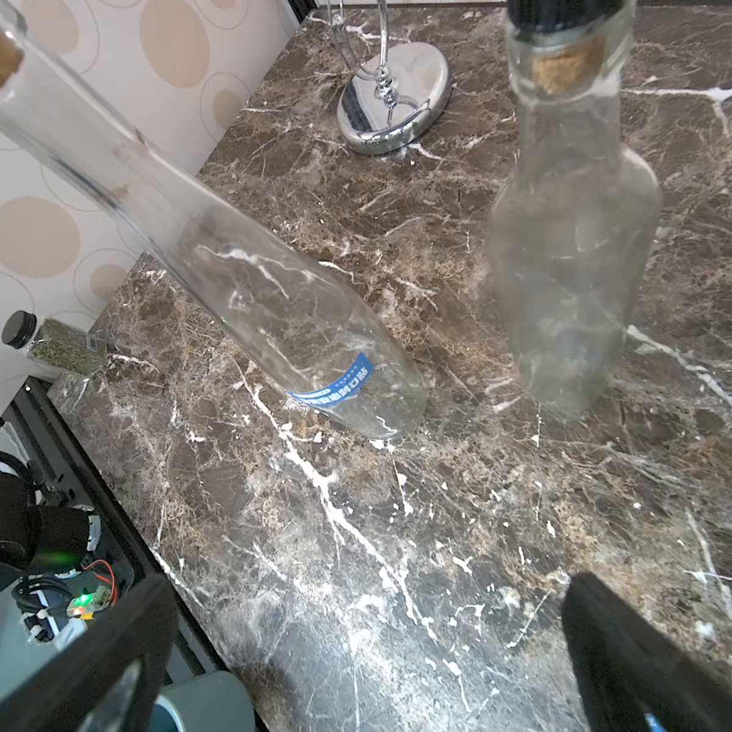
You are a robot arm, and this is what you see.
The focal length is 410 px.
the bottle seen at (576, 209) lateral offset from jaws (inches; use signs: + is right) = 2.7
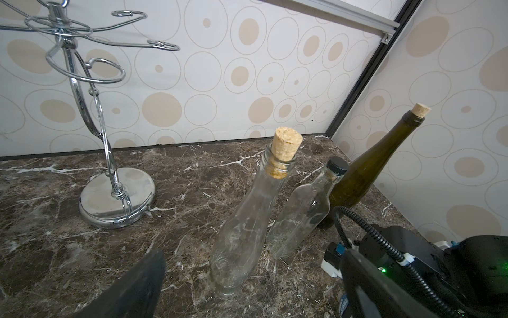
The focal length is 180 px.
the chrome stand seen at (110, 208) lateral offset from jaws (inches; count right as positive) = -11.8
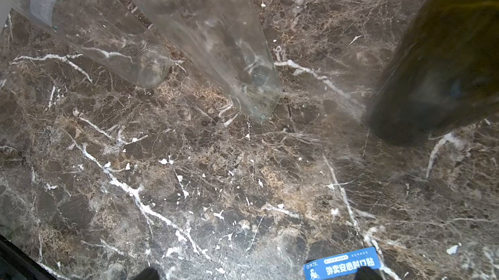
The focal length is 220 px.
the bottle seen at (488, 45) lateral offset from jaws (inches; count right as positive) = 3.9
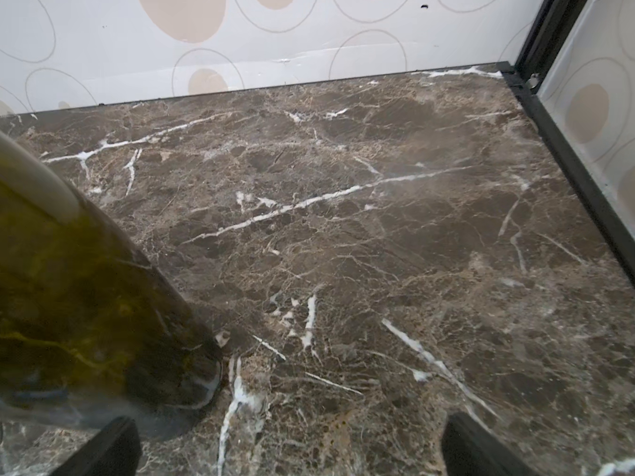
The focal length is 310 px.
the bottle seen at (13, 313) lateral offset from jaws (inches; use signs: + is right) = -3.0
